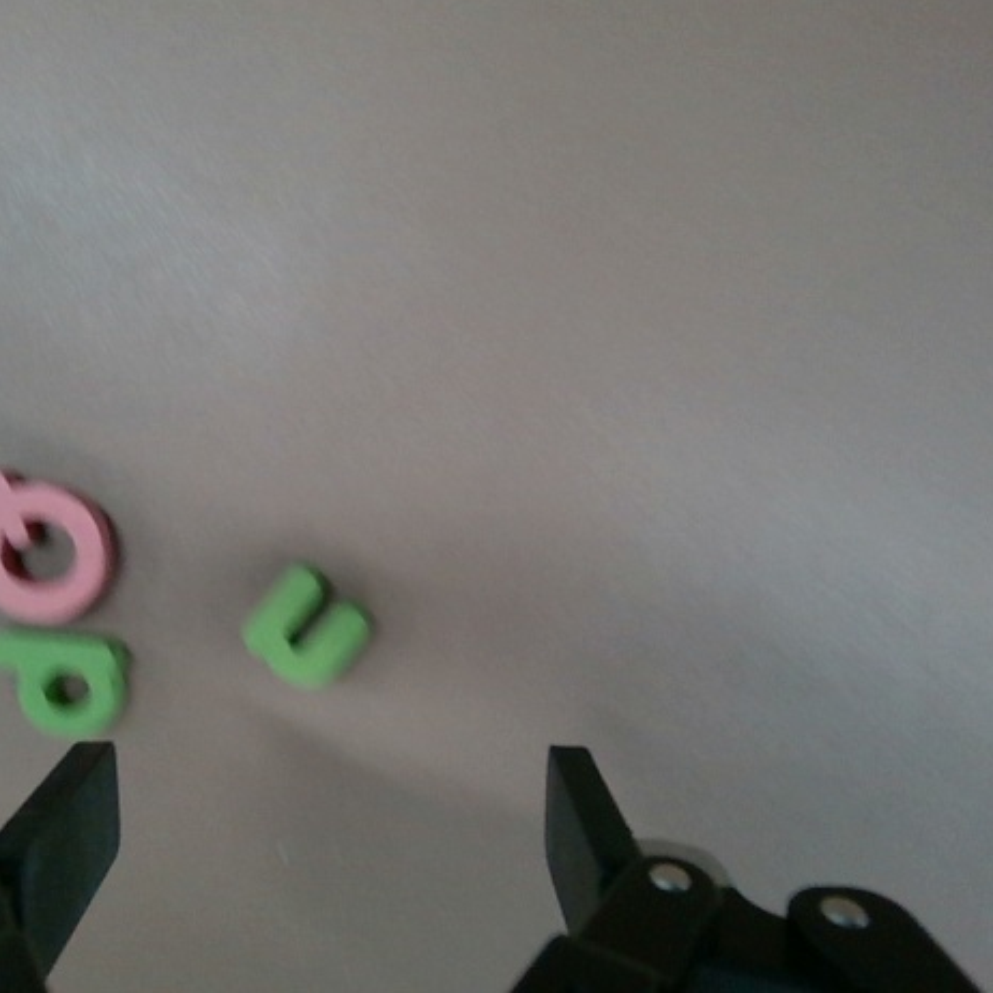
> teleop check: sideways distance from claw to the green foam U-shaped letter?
0.8 centimeters to the left.
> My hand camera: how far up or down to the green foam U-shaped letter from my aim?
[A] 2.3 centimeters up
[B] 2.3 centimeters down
[A]
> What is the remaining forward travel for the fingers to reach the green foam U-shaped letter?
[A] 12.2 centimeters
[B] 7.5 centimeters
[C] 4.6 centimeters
[C]
